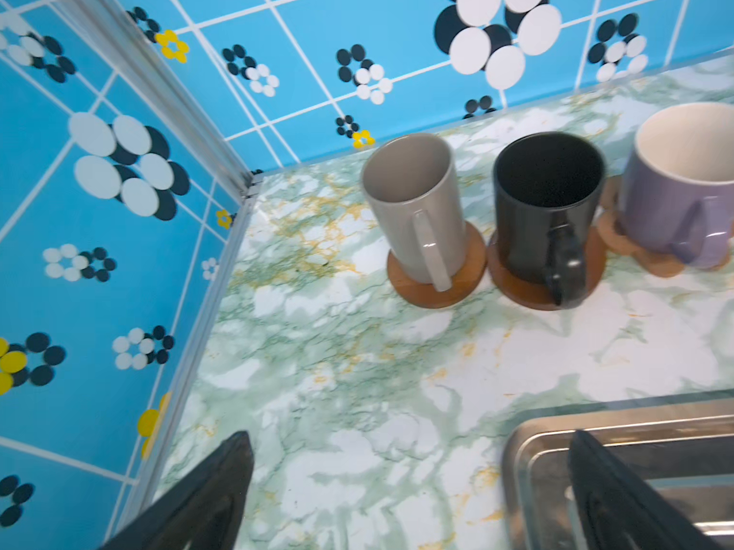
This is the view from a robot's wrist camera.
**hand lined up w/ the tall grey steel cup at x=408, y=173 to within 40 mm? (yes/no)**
Yes

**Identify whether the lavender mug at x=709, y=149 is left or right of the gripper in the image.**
Right!

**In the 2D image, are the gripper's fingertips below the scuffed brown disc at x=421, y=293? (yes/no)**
Yes.

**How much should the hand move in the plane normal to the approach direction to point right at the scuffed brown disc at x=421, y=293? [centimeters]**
The alignment correction needed for the scuffed brown disc at x=421, y=293 in gripper coordinates is 1.8 cm to the right and 8.8 cm down.

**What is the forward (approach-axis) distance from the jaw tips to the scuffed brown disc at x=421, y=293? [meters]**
Something like 0.223 m.

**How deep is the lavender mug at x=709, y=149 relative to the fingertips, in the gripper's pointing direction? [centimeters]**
About 21.6 cm along the axis.

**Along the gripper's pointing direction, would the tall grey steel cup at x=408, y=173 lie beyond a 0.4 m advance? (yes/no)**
No

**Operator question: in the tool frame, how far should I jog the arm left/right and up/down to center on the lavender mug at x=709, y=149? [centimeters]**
To line the gripper up with the lavender mug at x=709, y=149 in its own frame, it should move 25.6 cm to the right and 4.5 cm up.

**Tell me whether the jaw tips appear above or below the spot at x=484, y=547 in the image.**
In the image, the jaw tips are above the spot at x=484, y=547.

